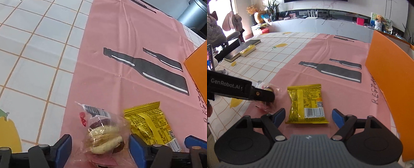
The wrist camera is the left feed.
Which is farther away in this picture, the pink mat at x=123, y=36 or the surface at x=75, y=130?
The pink mat at x=123, y=36
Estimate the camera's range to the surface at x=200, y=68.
0.327 m
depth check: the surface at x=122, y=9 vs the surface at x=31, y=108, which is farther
The surface at x=122, y=9
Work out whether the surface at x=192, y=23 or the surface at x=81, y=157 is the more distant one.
The surface at x=192, y=23
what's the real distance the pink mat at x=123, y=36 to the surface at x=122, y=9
0.104 m
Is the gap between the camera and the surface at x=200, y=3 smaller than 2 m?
Yep
